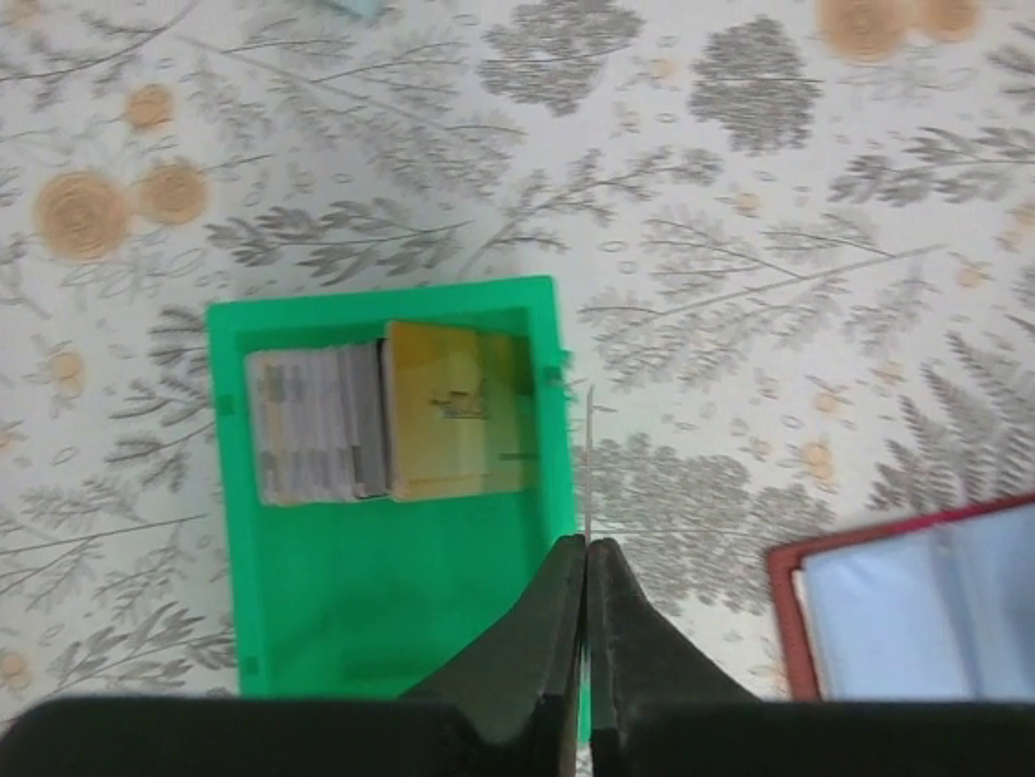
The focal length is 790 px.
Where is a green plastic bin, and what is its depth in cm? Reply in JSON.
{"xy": [372, 580], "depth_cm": 34.3}
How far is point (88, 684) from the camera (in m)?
0.34
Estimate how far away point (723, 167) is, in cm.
35.4
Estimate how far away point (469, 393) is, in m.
0.28
